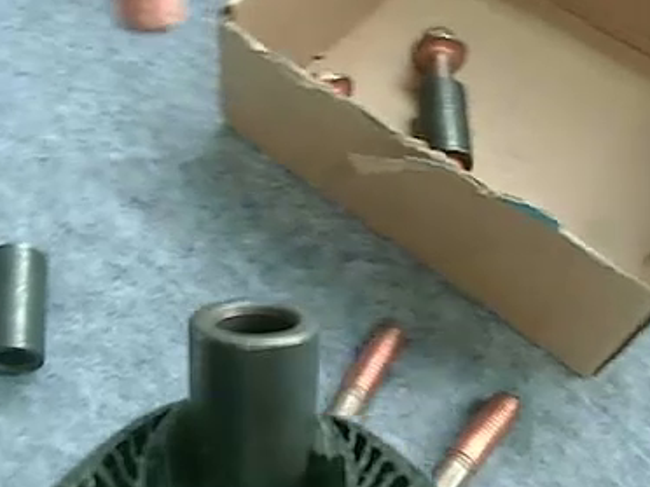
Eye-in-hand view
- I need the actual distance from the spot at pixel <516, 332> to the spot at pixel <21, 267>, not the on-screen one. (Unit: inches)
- 6.0 in
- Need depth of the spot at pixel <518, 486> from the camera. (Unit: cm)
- 22.3 cm
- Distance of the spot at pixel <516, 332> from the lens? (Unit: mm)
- 253 mm
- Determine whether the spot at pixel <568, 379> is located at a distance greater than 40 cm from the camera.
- no
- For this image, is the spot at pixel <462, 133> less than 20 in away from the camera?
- yes
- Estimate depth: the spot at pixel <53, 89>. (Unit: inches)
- 11.2 in
